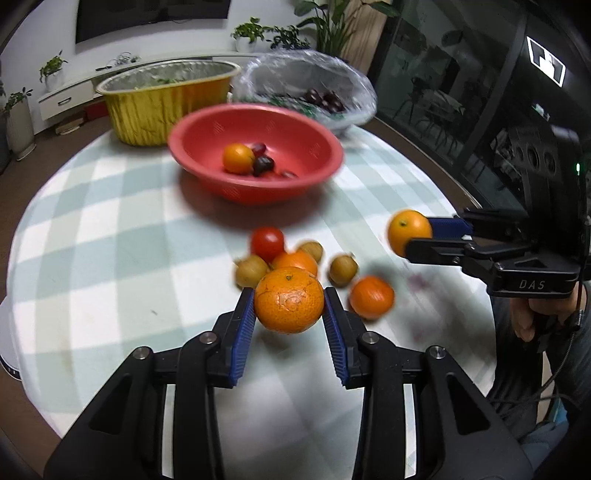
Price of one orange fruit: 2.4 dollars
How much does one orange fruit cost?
One orange fruit costs 2.4 dollars.
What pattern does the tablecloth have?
It has a pale green and white checked pattern.
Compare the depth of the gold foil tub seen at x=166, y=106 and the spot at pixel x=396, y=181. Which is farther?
The spot at pixel x=396, y=181.
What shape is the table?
Round.
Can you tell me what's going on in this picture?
Black grippers are being used to handle small orange fruits on a table with a checked cloth, with more fruit and some bowls around them.
